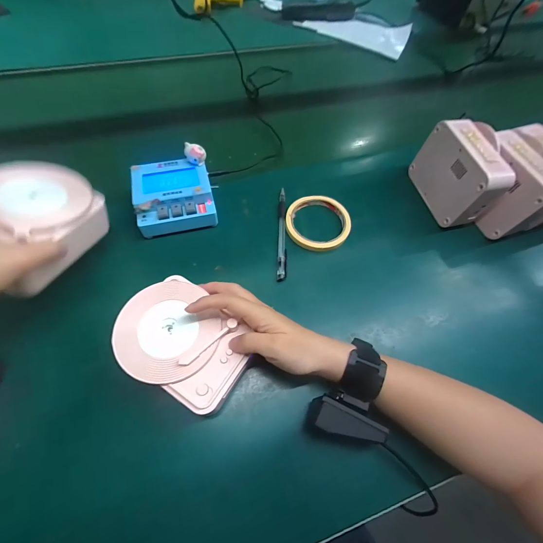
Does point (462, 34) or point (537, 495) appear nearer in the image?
point (537, 495)

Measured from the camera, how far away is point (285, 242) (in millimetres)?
385

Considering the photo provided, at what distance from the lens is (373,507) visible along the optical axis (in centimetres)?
27.6

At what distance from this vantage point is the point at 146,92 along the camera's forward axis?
1.889ft

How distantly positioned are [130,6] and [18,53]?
0.305 metres

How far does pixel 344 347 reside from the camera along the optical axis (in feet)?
0.886

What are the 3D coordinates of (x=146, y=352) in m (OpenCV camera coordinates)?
(-0.120, 0.078, 0.265)

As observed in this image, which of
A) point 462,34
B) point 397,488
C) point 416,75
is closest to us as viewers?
point 397,488

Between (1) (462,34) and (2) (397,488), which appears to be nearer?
(2) (397,488)

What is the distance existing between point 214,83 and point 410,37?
0.534 meters

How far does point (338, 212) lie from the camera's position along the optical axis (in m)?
0.415

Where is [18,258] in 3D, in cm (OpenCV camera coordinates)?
(-21.1, -1.1, 23.1)

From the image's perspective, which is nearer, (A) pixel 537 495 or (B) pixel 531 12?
(A) pixel 537 495

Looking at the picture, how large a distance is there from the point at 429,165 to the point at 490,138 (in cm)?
7.5

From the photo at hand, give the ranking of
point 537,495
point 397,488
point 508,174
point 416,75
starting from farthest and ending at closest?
point 416,75 > point 508,174 > point 397,488 > point 537,495

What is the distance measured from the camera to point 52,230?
0.871 ft

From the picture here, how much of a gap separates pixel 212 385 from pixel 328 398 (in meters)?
0.110

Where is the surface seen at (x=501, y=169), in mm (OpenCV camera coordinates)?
(298, -132, 359)

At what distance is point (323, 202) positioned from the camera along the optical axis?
42.3 centimetres

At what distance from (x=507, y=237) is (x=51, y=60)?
43.42 inches

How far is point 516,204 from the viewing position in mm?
363

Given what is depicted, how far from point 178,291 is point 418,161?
41.0 cm

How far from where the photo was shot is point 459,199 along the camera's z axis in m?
0.377
